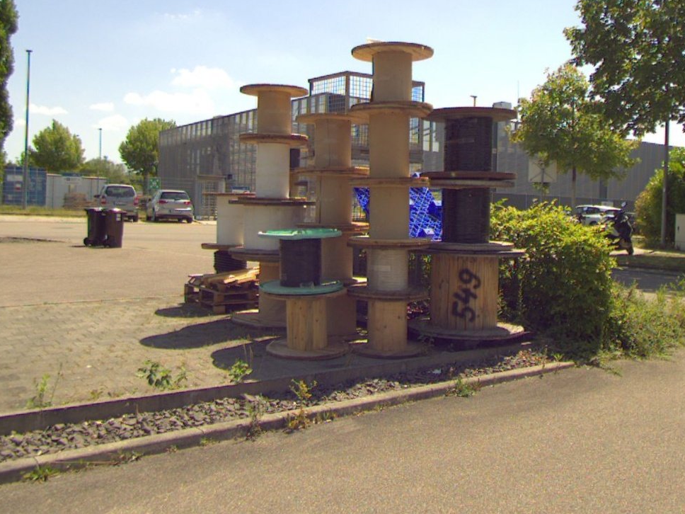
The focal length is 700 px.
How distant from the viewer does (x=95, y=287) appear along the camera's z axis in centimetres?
999

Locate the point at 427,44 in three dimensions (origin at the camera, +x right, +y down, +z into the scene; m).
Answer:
(0.82, -1.95, 6.55)

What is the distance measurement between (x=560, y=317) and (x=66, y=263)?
9.06 m

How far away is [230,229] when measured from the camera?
8993 millimetres

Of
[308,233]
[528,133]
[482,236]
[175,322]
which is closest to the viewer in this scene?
[308,233]

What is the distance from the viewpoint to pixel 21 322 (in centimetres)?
751

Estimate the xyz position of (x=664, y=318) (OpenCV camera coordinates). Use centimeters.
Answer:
(371, 68, 809)

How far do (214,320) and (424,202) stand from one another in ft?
9.17

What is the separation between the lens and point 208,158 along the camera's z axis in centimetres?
6690

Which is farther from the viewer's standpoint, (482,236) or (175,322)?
(482,236)

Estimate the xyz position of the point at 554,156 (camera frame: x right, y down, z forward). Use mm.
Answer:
(8742, -3980, 28563)

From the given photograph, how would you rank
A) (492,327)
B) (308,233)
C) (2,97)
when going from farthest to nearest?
(2,97), (492,327), (308,233)

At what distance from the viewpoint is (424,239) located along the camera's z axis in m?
6.99

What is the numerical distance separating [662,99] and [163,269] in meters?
13.9

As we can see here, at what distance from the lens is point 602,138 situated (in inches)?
1075

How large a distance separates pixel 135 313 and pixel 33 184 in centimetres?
3890

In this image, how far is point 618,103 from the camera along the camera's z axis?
55.4ft

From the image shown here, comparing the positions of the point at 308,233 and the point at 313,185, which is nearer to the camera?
the point at 308,233

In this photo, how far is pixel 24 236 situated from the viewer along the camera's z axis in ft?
60.2

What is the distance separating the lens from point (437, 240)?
6.93 m

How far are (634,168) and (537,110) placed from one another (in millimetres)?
53517

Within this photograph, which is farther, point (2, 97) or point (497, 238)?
point (2, 97)

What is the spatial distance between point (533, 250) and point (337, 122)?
2.68 meters
